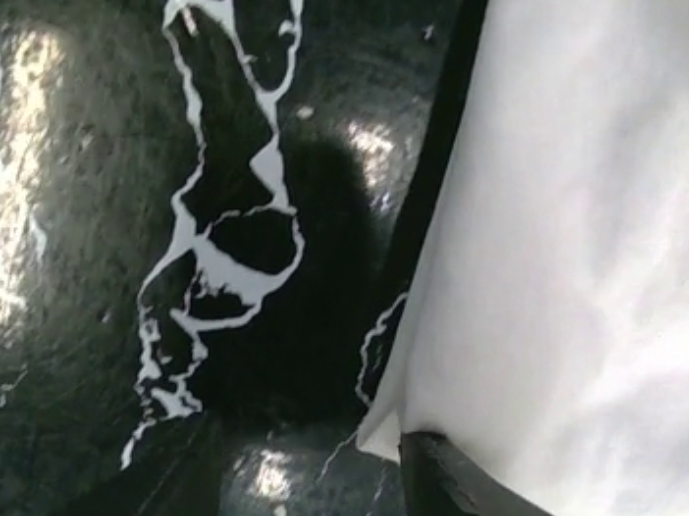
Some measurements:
Prompt: Is the white cloth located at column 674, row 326 sitting left or right of the fingertips?
Response: Right.

Prompt: Measured only along the gripper's pointing direction, how far away from the fingertips is the white cloth, in m?
Response: 0.011 meters.

